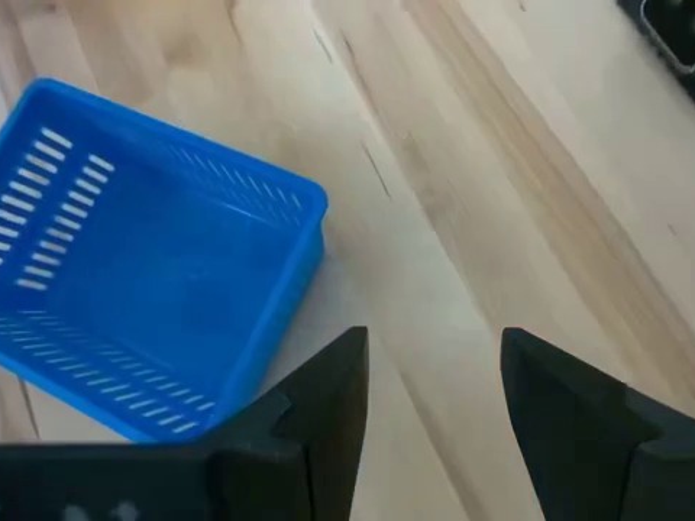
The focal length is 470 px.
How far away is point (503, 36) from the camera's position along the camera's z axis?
24.1 centimetres

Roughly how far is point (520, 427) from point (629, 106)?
198 mm

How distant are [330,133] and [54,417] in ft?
0.66

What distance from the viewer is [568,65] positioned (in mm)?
229

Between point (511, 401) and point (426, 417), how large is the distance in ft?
0.40

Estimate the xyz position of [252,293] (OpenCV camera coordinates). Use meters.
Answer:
(-0.046, 0.016, 0.238)

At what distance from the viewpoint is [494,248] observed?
8.57 inches

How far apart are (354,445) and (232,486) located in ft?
0.17

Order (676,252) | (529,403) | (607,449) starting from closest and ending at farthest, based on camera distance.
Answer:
(607,449) → (529,403) → (676,252)

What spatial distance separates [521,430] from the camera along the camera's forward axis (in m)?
0.09

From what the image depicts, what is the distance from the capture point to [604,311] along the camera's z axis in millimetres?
200

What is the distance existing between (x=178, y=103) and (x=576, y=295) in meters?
0.23

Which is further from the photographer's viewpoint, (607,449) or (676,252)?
(676,252)

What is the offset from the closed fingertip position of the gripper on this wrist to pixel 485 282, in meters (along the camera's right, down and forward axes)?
(0.044, -0.010, 0.107)

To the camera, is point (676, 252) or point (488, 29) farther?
point (488, 29)

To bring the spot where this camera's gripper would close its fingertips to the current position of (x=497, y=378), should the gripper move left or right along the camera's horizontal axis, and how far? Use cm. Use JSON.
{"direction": "right", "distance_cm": 4.7}

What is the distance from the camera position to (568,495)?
0.233 ft

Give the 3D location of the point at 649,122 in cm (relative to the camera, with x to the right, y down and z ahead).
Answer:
(14.7, -6.8, 21.4)

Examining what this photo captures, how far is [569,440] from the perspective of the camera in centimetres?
7.0

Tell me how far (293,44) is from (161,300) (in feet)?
0.51

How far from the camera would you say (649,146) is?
211 mm

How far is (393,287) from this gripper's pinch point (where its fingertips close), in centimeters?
11.7

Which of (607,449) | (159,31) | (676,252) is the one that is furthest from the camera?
(159,31)

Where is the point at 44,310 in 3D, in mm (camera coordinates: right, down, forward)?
(-156, 26, 257)

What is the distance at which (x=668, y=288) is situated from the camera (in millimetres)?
196

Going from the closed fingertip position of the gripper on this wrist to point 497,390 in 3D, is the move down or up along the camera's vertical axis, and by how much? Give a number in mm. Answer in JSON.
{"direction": "down", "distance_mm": 38}

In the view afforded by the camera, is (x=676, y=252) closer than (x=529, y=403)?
No
